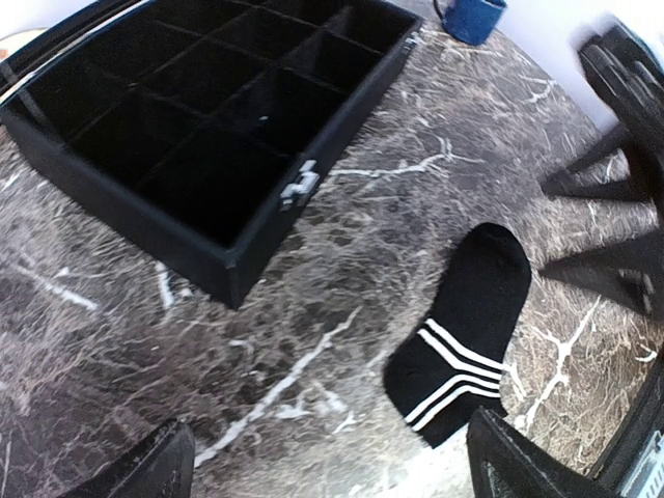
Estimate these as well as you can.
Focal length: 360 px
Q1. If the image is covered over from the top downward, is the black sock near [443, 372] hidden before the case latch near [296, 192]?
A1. no

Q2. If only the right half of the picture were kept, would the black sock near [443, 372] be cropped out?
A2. no

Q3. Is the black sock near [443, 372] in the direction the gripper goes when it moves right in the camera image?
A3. yes

